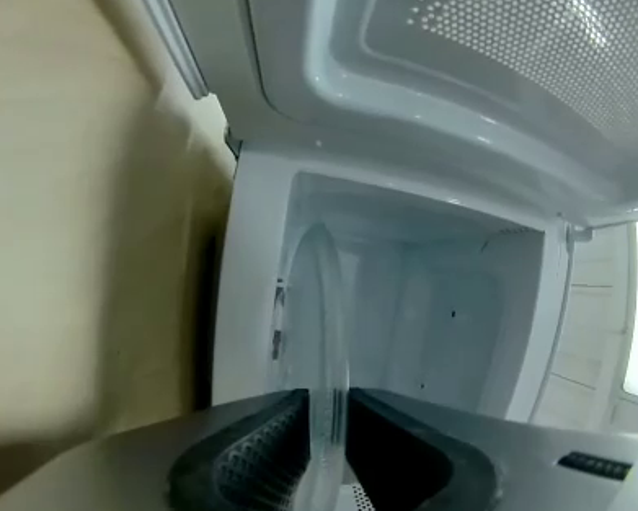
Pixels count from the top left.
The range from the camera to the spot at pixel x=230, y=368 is 132 millimetres.
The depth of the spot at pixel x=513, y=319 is 173 millimetres.
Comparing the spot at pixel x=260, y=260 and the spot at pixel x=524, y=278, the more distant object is the spot at pixel x=524, y=278.
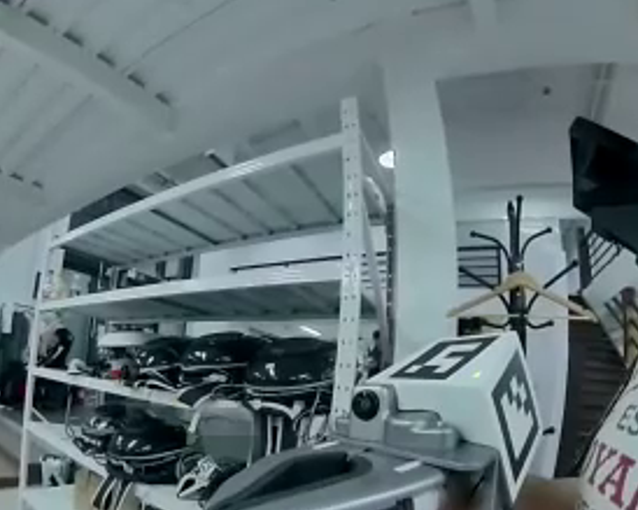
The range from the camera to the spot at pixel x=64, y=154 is 2957 millimetres.
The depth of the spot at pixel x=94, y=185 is 3485 millimetres.
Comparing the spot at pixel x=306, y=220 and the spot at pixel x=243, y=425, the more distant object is the spot at pixel x=306, y=220.
